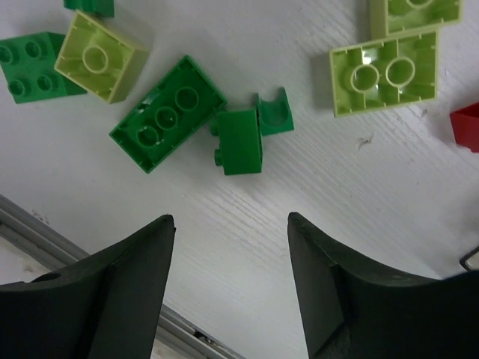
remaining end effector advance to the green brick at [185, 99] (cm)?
About 5.7 cm.
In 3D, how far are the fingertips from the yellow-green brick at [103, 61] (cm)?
10.2 cm.
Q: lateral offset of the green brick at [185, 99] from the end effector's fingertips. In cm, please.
Close to 2.5 cm to the left.
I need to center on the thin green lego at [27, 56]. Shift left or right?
Left, I think.
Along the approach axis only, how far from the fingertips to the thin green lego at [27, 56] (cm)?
The thin green lego at [27, 56]: 6.0 cm.
